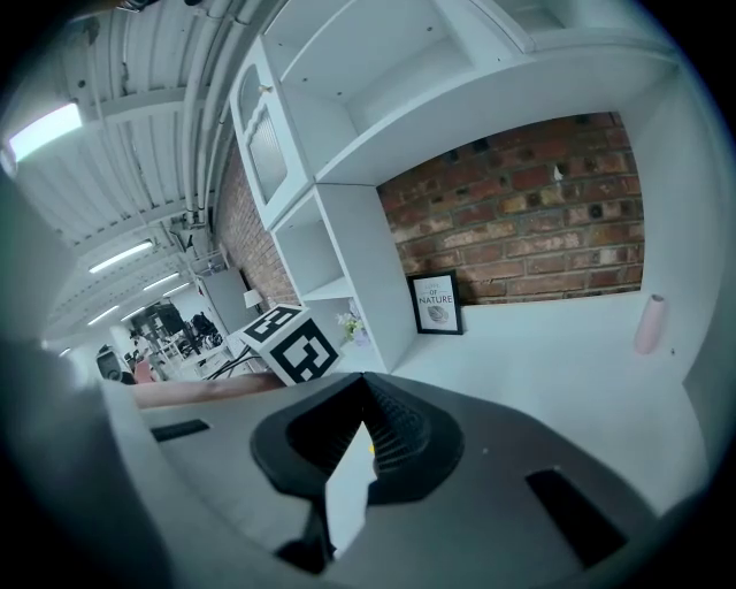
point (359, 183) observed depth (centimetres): 41.9
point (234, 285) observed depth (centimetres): 196.3
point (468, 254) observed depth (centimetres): 47.6
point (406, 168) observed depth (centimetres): 40.6
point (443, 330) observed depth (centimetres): 52.0
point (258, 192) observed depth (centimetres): 45.1
